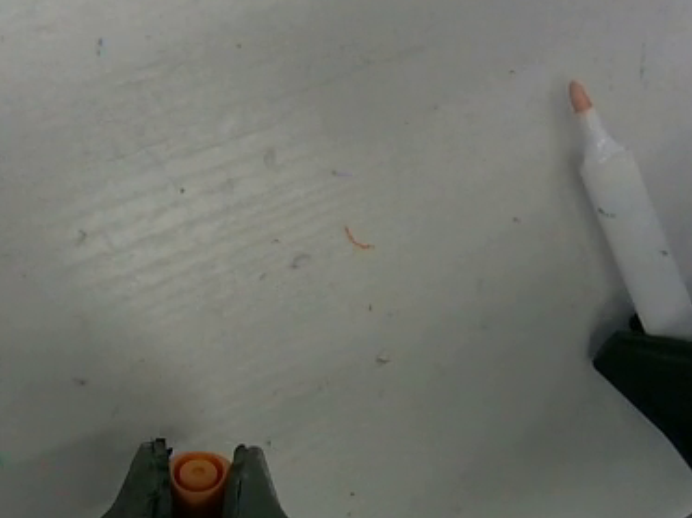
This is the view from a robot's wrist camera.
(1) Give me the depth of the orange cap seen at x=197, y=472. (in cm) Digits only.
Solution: 12.4
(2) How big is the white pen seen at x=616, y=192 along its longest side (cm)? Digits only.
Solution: 7.4
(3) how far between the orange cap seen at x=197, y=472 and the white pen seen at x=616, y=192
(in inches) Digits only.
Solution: 5.3
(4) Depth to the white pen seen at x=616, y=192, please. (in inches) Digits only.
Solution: 7.4
